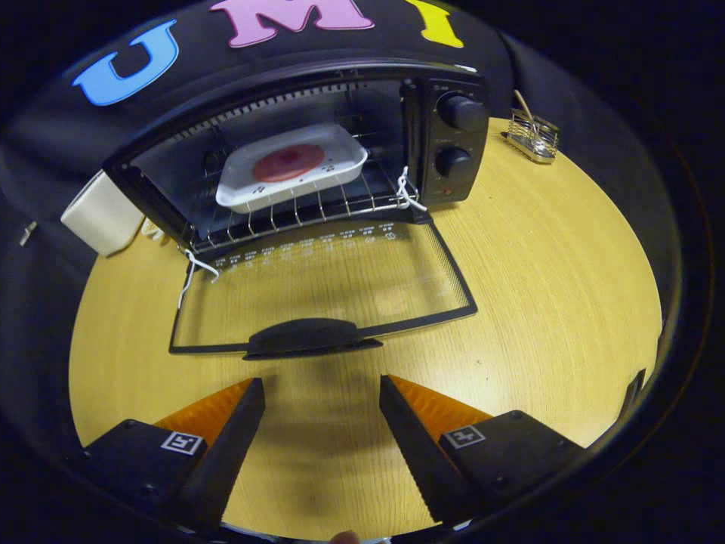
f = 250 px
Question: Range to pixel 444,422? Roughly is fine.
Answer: approximately 8 cm

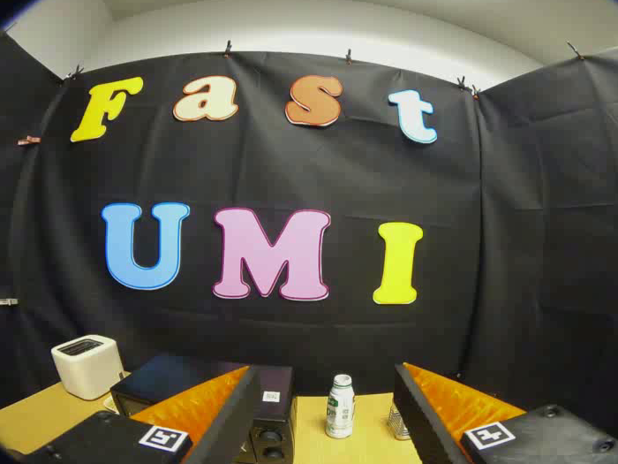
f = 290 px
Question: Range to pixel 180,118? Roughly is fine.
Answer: approximately 85 cm

